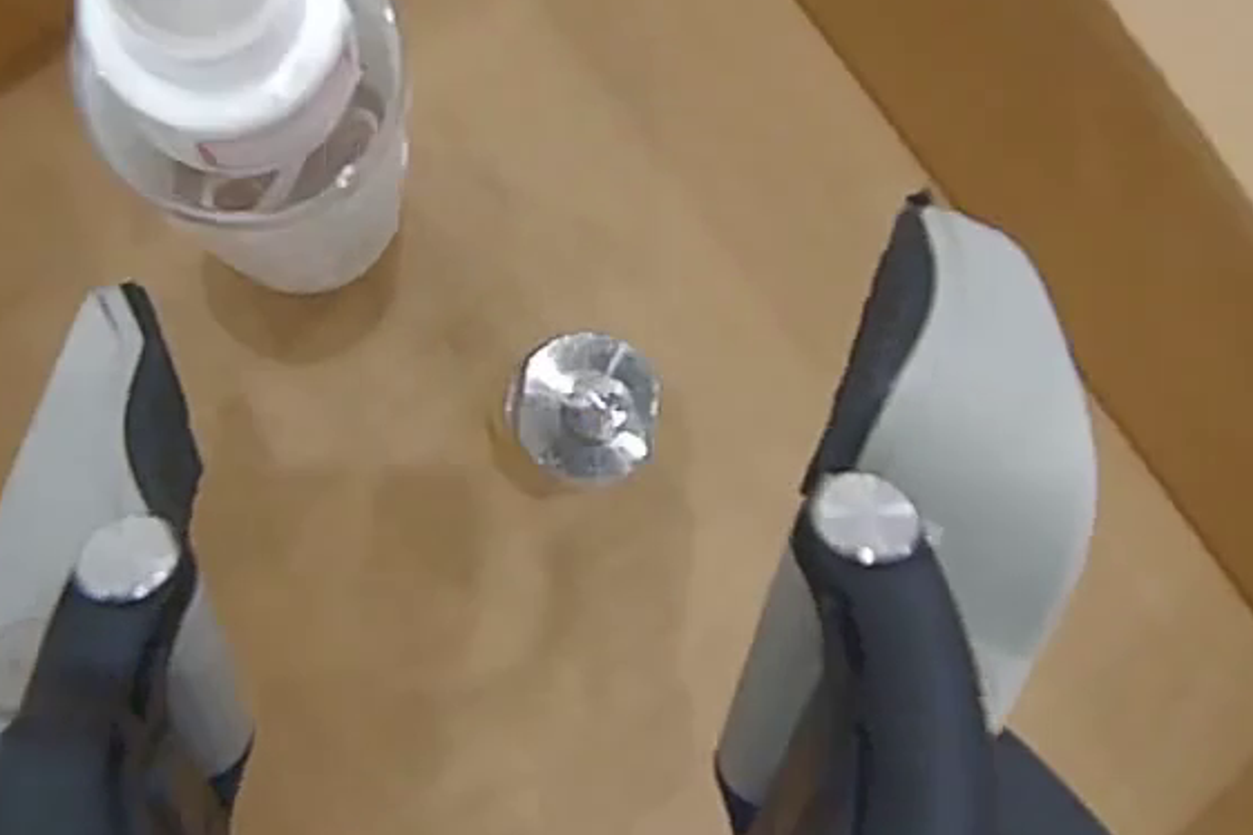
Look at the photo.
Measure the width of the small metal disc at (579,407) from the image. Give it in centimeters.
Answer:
2.4 cm
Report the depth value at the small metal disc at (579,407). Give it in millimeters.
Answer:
169 mm
